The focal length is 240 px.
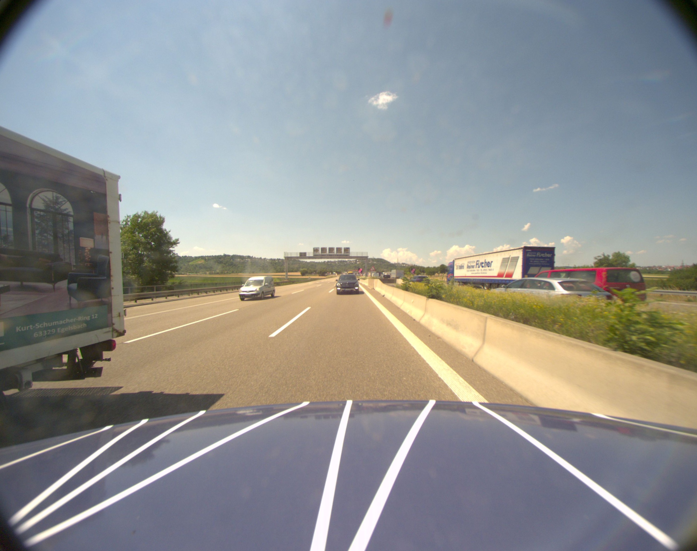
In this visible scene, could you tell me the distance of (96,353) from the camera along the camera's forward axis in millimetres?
3057

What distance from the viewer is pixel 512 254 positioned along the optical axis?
2159cm

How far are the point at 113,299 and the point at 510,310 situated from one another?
651 cm

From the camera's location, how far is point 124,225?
3.50 metres

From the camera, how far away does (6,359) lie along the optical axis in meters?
2.29

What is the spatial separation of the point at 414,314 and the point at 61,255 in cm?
823

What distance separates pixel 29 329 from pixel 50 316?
19 cm

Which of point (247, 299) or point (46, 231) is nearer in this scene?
point (46, 231)

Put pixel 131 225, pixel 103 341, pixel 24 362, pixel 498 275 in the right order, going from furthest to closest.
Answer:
pixel 498 275 > pixel 131 225 > pixel 103 341 > pixel 24 362

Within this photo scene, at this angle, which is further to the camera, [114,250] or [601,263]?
[601,263]

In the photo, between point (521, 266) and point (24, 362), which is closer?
point (24, 362)

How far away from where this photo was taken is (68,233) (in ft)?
9.23

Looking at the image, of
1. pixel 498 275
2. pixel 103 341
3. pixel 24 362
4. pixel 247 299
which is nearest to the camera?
pixel 24 362

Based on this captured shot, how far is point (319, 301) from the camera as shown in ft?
53.6

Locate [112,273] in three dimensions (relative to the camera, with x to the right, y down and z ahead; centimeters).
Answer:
(-321, -6, 331)

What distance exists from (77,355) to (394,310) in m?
9.86

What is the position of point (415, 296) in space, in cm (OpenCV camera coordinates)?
(273, 77, 1016)

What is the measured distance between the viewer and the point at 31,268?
247 cm

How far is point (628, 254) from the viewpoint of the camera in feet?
135

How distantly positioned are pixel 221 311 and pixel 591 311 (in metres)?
13.7

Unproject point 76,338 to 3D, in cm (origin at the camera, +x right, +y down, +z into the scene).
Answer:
(-319, 71, 286)

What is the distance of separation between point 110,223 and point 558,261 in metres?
25.1

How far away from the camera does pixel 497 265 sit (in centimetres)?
2391
